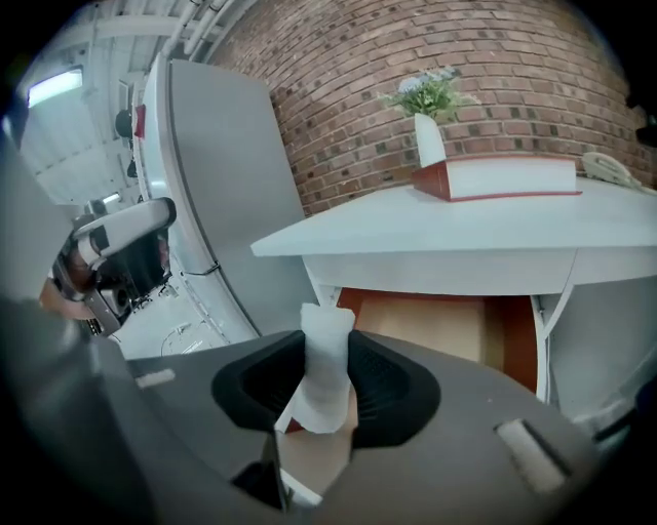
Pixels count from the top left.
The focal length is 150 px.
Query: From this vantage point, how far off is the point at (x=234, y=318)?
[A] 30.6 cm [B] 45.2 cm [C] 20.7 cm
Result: B
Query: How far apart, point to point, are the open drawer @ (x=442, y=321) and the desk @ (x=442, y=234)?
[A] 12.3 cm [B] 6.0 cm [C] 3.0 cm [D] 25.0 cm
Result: D
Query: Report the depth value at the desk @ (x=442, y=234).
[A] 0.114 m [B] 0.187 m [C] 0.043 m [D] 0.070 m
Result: D
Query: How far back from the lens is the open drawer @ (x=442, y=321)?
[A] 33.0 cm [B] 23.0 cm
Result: B
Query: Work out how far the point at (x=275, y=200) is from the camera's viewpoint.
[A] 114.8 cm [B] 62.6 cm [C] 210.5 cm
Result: B
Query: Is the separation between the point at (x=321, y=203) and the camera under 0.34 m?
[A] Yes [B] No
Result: B
